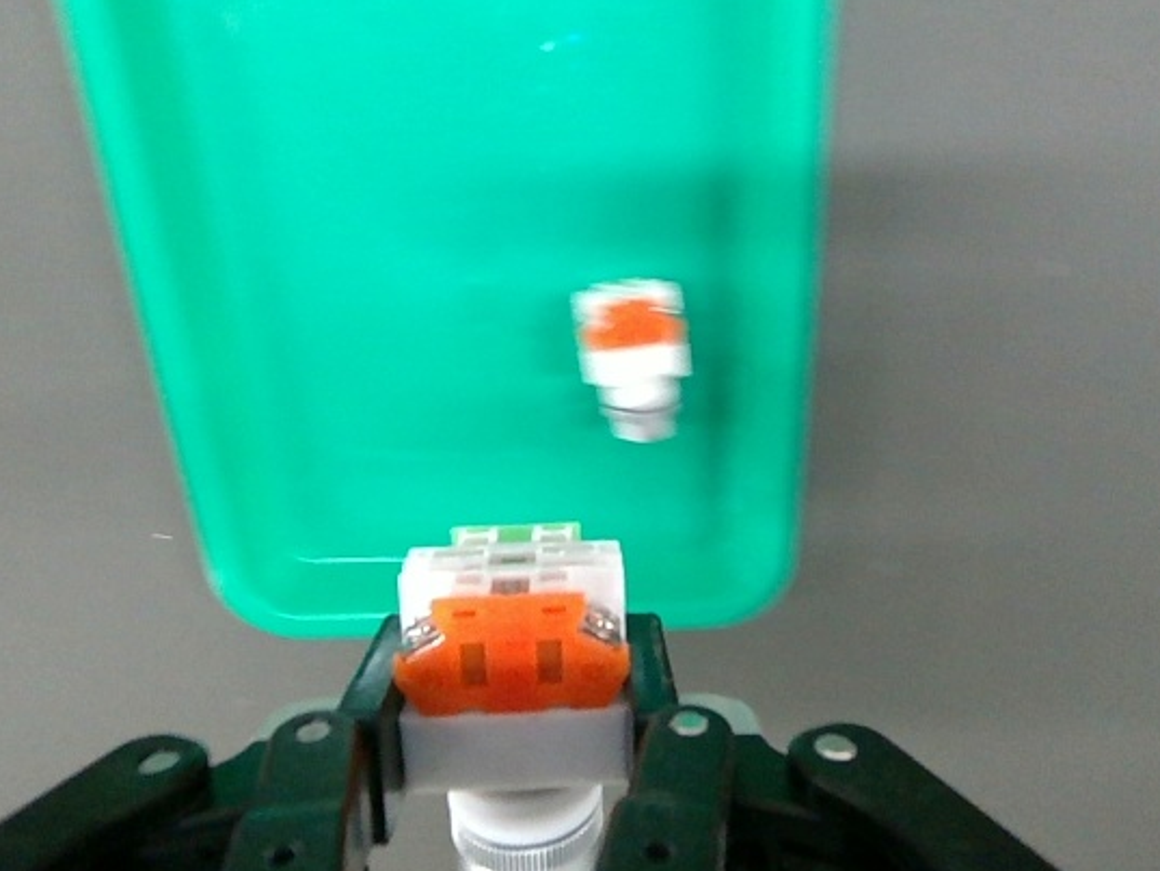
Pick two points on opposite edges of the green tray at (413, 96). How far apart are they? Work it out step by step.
True size ≈ 26.6 cm
Edges: (122, 244), (817, 244)
Size in pixels = 817 - 122 = 695 px
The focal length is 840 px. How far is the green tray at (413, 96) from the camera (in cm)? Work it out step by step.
Distance = focal length · true size / size in pixels = 840 · 26.6 / 695 = 32.1 cm
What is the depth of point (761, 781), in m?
0.111
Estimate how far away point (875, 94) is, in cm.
32.4
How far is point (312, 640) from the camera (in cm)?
43.4
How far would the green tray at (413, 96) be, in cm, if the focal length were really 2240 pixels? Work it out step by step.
Distance = focal length · true size / size in pixels = 2240 · 26.6 / 695 = 85.7 cm
